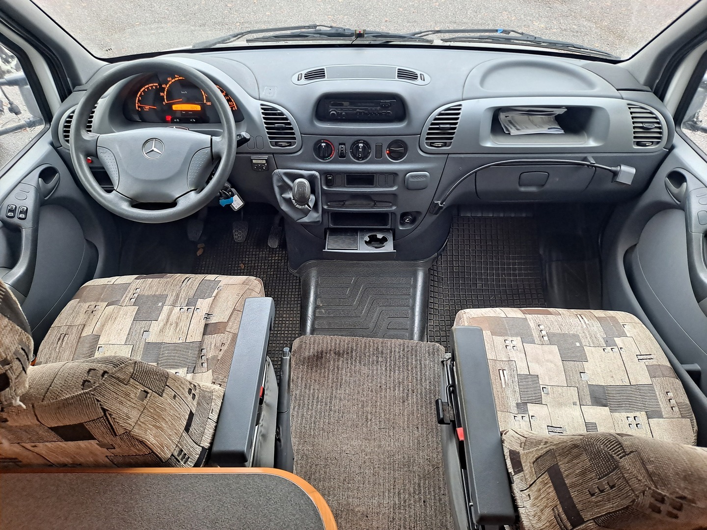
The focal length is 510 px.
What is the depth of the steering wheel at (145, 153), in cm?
122.2
